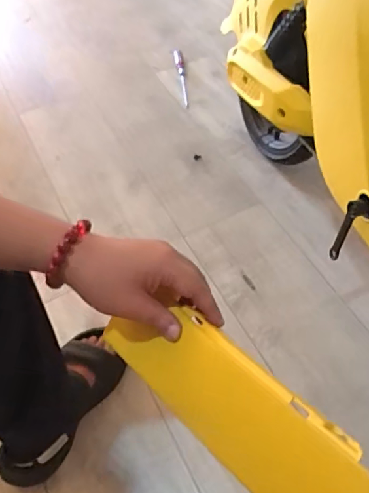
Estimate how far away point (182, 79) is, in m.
1.307
